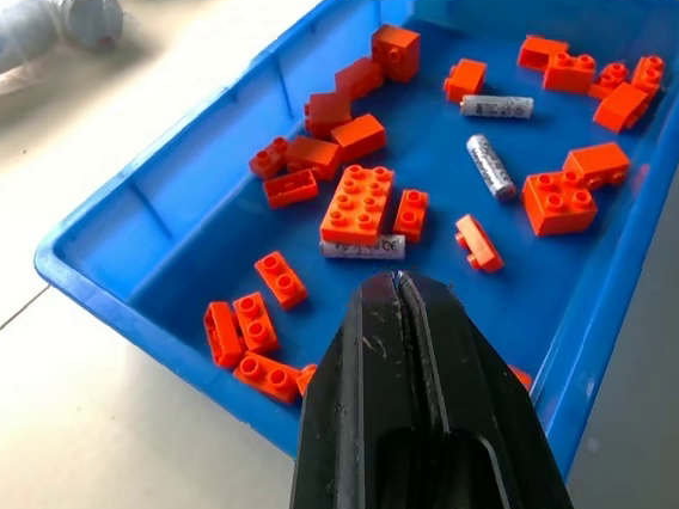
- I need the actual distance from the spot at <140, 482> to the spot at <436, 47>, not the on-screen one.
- approx 330 mm
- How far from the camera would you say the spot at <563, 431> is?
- Close to 143 mm.
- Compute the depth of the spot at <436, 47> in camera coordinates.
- It's roughly 347 mm from the lens.
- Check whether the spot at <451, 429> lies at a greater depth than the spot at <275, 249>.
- No.
